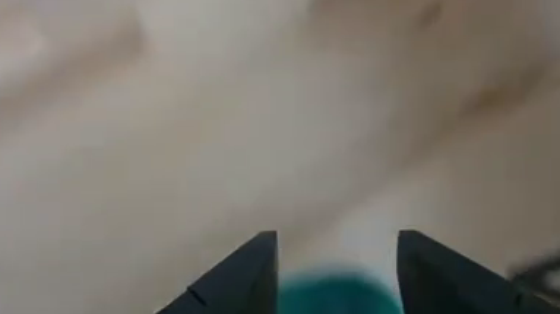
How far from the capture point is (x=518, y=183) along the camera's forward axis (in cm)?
29.0

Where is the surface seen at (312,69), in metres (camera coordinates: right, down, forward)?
(0.020, -0.055, 0.297)

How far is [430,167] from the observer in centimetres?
28.8

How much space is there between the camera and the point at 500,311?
0.218 ft

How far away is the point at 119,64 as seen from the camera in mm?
293

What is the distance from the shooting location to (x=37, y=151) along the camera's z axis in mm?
281

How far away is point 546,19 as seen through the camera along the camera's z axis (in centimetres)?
31.1

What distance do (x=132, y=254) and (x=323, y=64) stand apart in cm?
16.1

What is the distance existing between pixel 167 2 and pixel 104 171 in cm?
11.3

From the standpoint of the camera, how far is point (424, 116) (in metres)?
0.294

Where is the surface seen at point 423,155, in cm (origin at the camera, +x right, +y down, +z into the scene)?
(8.9, -0.1, 28.9)

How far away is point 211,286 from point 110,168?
22.3 cm

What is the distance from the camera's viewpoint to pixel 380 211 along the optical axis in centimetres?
28.1

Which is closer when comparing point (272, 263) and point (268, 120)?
point (272, 263)

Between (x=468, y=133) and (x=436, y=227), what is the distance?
0.209 ft

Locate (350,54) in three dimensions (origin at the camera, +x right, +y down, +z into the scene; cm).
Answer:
(4.5, -6.5, 30.0)

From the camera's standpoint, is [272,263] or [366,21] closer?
[272,263]

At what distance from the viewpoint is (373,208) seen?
0.281 m

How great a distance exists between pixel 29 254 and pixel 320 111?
0.187 m

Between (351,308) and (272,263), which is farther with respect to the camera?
(351,308)

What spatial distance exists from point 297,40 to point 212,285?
245 mm
